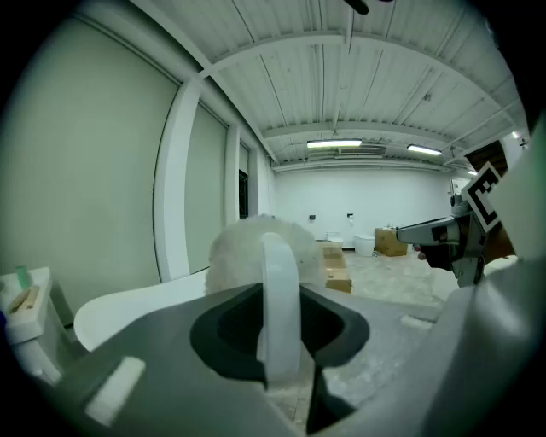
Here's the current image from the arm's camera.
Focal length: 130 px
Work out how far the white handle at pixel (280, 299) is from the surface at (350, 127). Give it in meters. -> 2.74
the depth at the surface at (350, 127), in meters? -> 1.80
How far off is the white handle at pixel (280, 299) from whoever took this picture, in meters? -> 0.09
